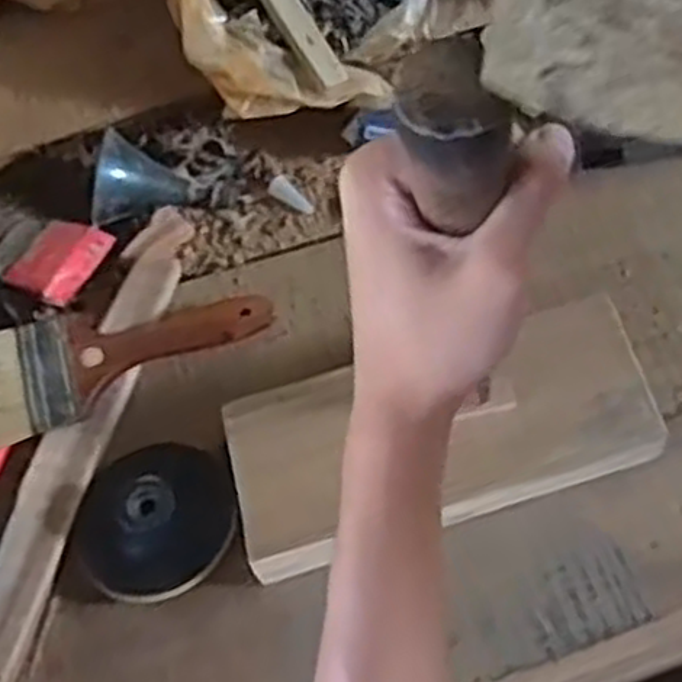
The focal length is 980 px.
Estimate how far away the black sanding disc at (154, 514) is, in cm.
54.6
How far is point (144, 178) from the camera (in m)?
0.647
